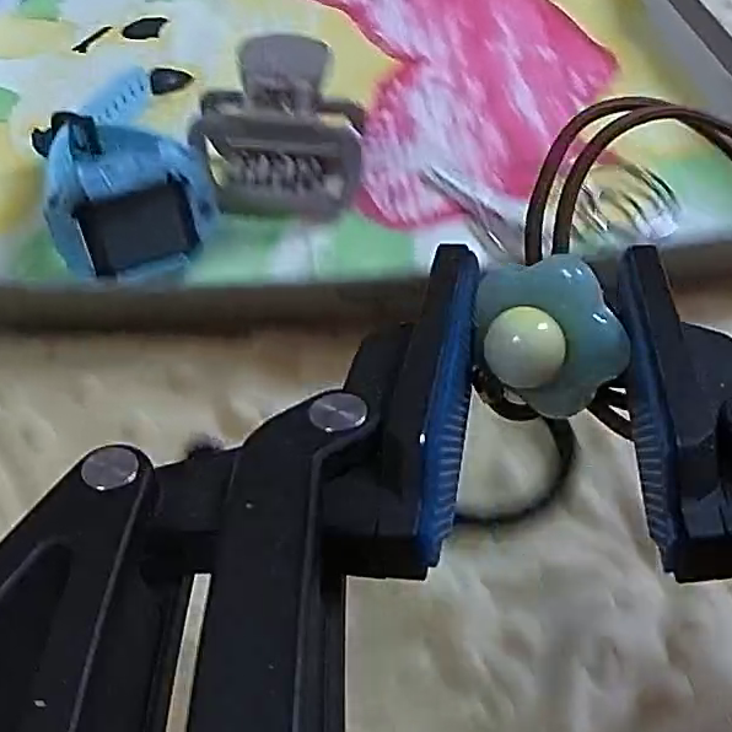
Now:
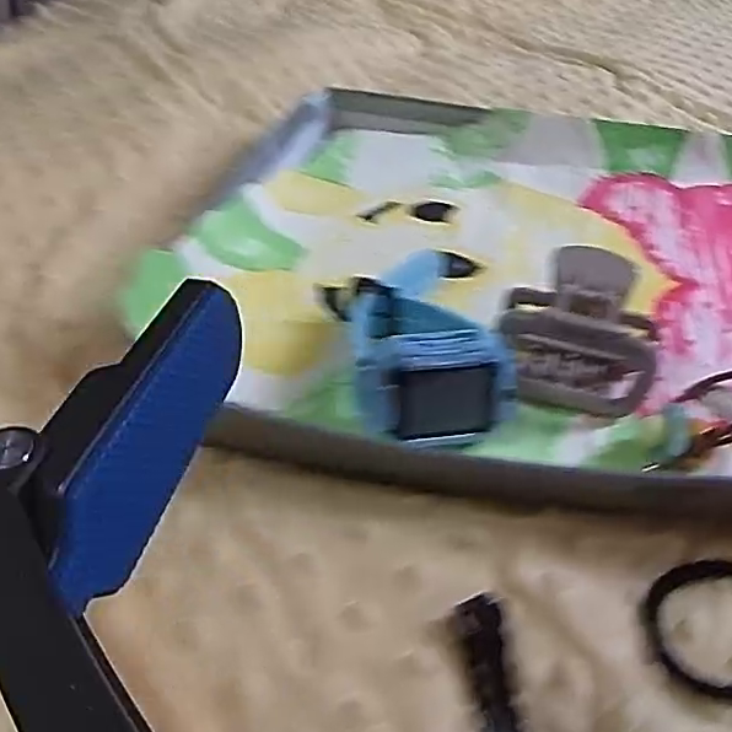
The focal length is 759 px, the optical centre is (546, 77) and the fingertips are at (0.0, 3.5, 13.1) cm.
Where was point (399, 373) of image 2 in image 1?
[82, 207]
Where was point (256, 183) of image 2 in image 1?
out of view
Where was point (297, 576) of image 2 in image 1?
[27, 453]
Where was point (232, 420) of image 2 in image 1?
out of view
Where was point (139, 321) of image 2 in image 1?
out of view
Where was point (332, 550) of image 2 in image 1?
[57, 418]
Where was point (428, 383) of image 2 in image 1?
[117, 213]
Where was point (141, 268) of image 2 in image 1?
out of view
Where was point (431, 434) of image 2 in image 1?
[132, 267]
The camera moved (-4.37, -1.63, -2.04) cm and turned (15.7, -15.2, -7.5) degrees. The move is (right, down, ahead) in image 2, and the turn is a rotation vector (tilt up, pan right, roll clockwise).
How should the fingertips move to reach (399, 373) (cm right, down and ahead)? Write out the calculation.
Same point in image 1: (82, 207)
Lens distortion: too large to triangulate
Depth by eye ≈ 22.7 cm
Right of the camera ≈ -4.7 cm
Down from the camera ≈ 9.5 cm
Offset = (right, down, depth) - fingertips = (-4.7, 9.5, 22.7) - (0.0, 3.5, 13.1) = (-4.7, 6.0, 9.6) cm
Between the fingers? no
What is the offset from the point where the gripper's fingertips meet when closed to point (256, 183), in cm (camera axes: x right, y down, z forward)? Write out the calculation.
Same point in image 1: out of view, so can't triangulate
Depth by eye ≈ 35.1 cm
Right of the camera ≈ -14.3 cm
Down from the camera ≈ 5.2 cm
Offset = (right, down, depth) - fingertips = (-14.3, 5.2, 35.1) - (0.0, 3.5, 13.1) = (-14.3, 1.7, 22.0) cm
Between the fingers? no
